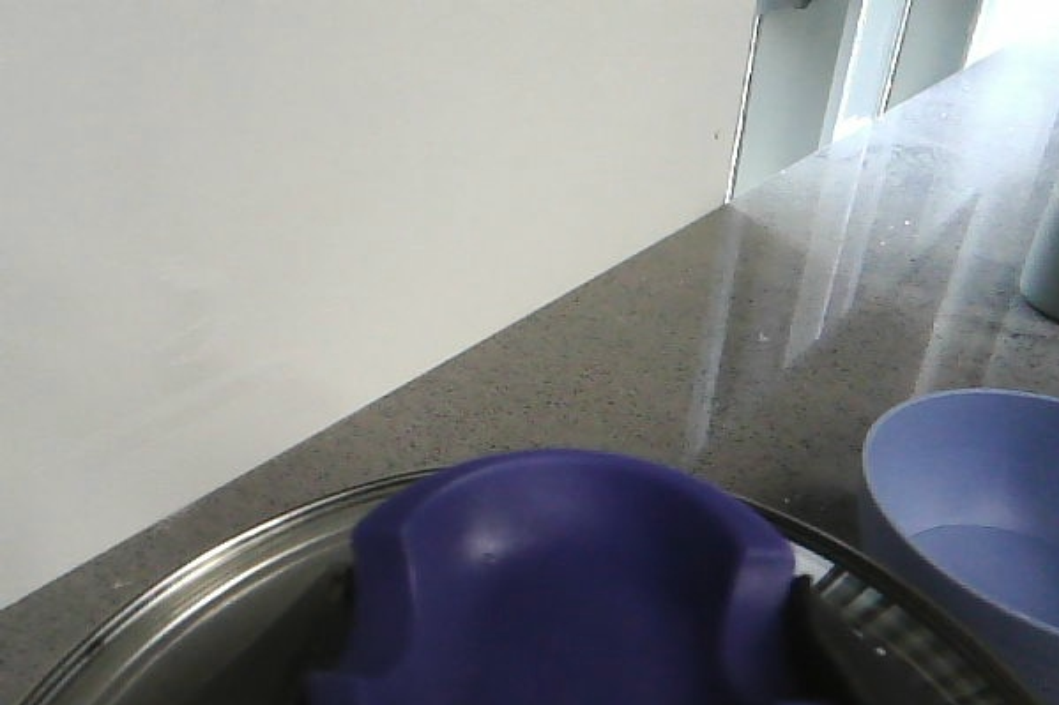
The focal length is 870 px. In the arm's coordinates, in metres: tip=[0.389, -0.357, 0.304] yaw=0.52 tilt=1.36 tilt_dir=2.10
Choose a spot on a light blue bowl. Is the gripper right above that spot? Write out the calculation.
Light blue bowl: pixel (996, 504)
Spot straight below the gripper: (563, 636)
Offset right in the image ≈ 0.196 m
Offset up in the image ≈ 0.222 m
Image right, in the arm's axes = (cos(yaw), sin(yaw)) = (cos(0.52), sin(0.52)) = (0.868, 0.497)
Image up, in the arm's axes = (-sin(yaw), cos(yaw)) = (-0.497, 0.868)
Move = offset right * image right + offset up * image up = 0.196 * (0.868, 0.497) + 0.222 * (-0.497, 0.868) = (0.060, 0.290) m
Target = tip + move = (0.389, -0.357) + (0.060, 0.290) = (0.449, -0.067) m
Distance to move = sqrt(0.060^2 + 0.290^2) = 0.296 m
Lined up (within 0.02 m)? 0.296 >= 0.02, so no
